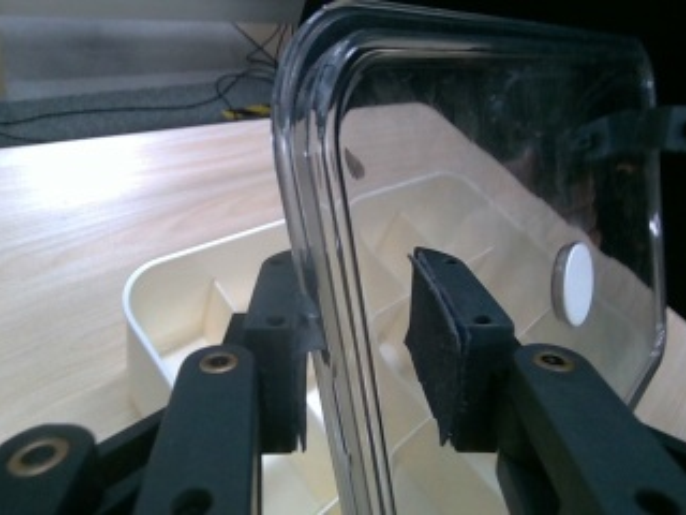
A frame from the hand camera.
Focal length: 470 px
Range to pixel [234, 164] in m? approximately 0.415 m
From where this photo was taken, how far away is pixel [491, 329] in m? approximately 0.073 m
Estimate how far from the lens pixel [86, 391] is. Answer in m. approximately 0.237 m
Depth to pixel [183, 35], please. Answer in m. approximately 1.901 m
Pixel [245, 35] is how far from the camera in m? approximately 2.066 m
